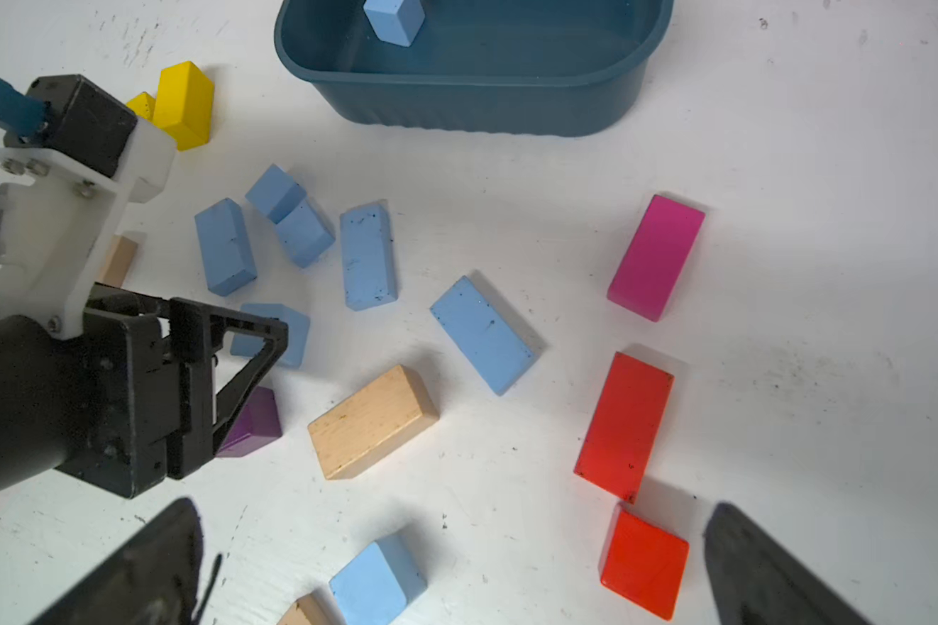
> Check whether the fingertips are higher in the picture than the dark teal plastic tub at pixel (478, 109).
no
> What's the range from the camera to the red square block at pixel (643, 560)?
3.0 inches
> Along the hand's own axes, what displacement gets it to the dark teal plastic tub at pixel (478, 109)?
right by 0.5 inches; up by 1.3 inches; forward by 9.3 inches
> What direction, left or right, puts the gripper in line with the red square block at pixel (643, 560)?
right
